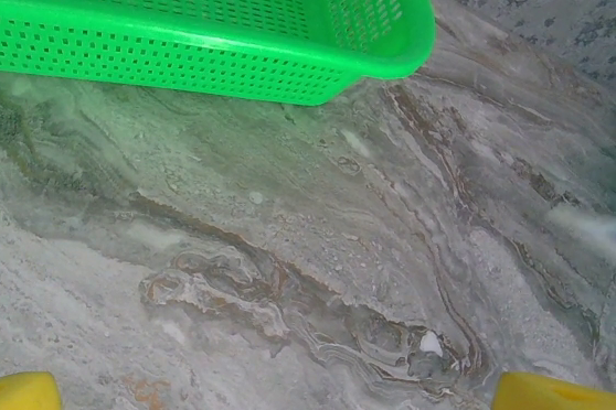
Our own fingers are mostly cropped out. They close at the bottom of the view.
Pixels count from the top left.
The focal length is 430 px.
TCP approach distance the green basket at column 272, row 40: 20.5 centimetres
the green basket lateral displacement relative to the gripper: left by 0.2 centimetres
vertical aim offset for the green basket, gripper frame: up by 6.6 centimetres
